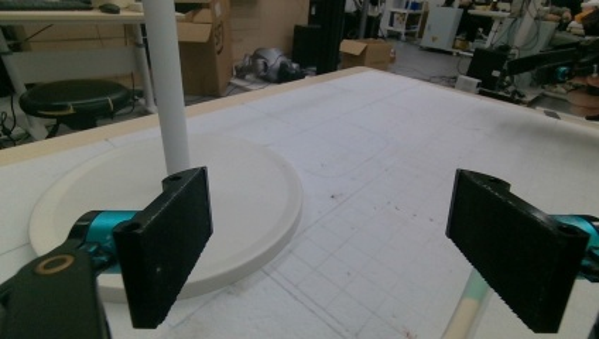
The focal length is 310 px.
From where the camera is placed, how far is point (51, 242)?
201 millimetres

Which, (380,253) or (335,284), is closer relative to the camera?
(335,284)

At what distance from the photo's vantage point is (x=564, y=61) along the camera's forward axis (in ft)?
1.42

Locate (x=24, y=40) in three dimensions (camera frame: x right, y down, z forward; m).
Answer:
(-1.461, -0.688, 1.620)

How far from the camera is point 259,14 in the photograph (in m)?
2.94

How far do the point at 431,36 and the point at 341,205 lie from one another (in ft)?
19.22

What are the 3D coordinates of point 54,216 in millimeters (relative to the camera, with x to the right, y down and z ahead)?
(-179, 34, 222)

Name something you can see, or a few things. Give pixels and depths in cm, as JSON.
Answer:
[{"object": "brush handle", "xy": [466, 308], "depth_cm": 19.5}]

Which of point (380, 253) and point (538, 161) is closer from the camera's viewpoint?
point (380, 253)

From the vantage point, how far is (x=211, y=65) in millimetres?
2302

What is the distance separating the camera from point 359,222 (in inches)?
10.20

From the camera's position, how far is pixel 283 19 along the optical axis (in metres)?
3.19

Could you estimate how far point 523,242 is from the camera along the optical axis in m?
0.07

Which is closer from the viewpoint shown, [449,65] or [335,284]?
[335,284]

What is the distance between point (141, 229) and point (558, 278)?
0.09 m

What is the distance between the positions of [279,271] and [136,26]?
6.476 feet

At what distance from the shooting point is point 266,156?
0.32 metres

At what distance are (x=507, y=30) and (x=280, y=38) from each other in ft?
7.43
